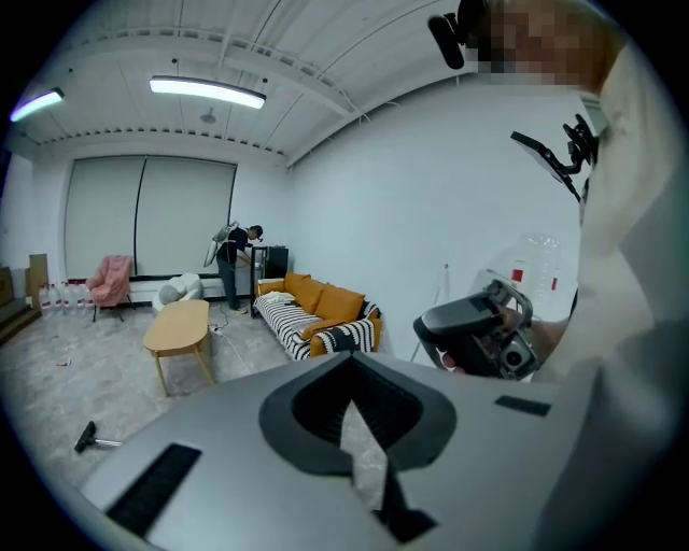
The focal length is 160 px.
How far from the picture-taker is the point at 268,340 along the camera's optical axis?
5.658 feet

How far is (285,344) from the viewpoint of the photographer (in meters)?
1.281

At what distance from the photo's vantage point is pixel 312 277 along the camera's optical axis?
2.337 m

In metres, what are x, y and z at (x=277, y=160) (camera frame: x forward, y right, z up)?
(2.699, -1.389, 2.267)

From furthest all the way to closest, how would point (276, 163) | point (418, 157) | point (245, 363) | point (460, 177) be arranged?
point (276, 163), point (245, 363), point (418, 157), point (460, 177)

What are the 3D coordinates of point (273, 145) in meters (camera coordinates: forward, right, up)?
(2.360, -1.334, 2.357)

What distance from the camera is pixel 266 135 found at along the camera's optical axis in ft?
6.630

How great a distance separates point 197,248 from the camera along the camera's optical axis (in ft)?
7.565

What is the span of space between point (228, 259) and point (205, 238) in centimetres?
96.8

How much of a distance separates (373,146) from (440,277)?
1.478 meters

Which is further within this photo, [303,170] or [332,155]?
[303,170]

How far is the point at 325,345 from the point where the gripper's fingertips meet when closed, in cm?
96.8

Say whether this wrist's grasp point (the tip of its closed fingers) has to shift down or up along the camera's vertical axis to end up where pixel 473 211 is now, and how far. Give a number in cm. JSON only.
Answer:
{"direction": "up", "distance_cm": 47.5}

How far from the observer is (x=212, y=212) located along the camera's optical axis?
2.354 metres

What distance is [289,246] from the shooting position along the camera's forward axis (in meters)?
2.978

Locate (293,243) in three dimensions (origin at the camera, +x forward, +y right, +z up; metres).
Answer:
(2.823, -0.971, 0.563)

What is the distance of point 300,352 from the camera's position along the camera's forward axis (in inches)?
44.11

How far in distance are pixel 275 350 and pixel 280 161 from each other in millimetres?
3333

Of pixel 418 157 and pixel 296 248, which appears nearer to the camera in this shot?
pixel 418 157

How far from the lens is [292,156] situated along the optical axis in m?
2.635

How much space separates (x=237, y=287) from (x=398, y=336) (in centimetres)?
296.0

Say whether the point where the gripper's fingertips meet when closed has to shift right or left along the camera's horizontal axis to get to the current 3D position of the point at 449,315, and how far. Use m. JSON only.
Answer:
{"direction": "right", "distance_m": 0.090}

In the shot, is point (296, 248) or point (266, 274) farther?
point (296, 248)

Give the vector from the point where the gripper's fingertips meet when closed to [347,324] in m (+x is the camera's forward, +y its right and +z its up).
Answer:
(1.103, -0.009, -0.326)

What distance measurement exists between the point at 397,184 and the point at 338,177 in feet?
2.975

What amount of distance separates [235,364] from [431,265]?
75.13 inches

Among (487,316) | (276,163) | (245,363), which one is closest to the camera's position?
(487,316)
